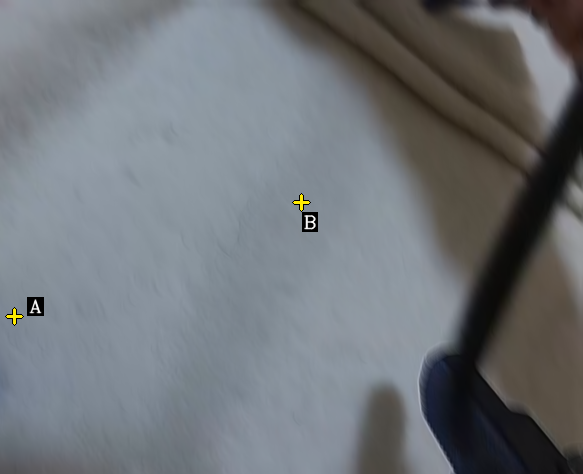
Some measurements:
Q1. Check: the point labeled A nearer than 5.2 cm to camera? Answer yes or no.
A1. No.

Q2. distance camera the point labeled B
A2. ~14.0 cm.

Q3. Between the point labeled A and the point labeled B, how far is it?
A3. ~8.0 cm.

